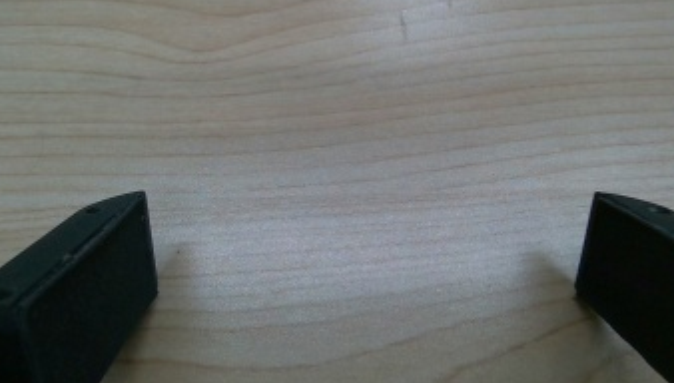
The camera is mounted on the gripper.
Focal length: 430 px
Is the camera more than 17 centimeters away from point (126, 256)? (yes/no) No
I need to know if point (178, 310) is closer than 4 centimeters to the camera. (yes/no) No
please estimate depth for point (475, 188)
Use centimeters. 11.1 centimeters
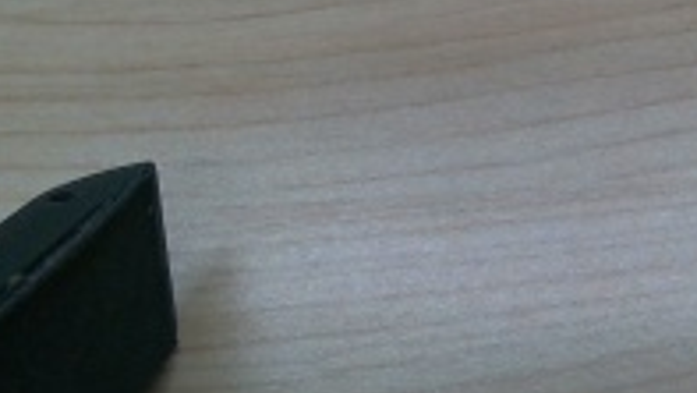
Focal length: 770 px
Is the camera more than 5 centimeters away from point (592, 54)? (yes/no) Yes
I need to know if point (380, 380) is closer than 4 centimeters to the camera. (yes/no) No
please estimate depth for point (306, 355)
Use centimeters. 10.1 centimeters
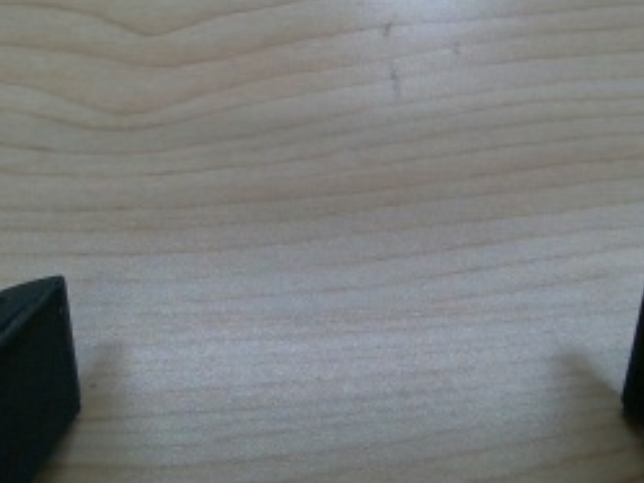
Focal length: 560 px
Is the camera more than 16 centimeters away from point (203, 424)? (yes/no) No
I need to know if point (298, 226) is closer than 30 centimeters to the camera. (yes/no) Yes
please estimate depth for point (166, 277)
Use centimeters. 10.8 centimeters
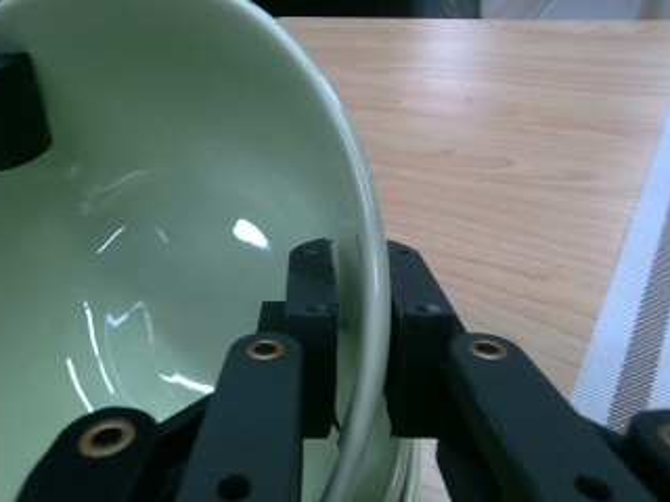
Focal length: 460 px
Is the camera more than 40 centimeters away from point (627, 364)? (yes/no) No
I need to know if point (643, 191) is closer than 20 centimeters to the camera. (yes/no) No
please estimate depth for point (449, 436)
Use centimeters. 6.9 centimeters
